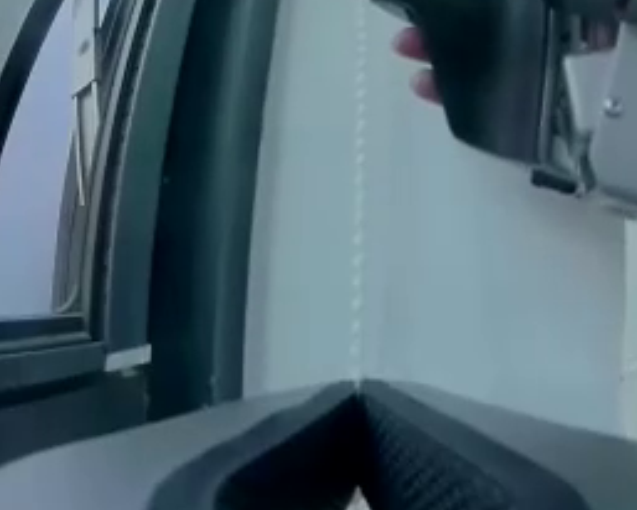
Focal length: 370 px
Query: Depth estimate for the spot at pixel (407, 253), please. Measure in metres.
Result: 0.215 metres
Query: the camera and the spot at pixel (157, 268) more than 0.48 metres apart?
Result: no
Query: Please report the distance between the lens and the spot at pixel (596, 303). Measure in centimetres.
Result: 17.4 centimetres
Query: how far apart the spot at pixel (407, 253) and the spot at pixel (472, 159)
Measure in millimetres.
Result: 67 millimetres
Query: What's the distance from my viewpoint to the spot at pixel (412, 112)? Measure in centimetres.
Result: 21.4 centimetres
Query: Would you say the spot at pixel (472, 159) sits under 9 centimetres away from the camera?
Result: no
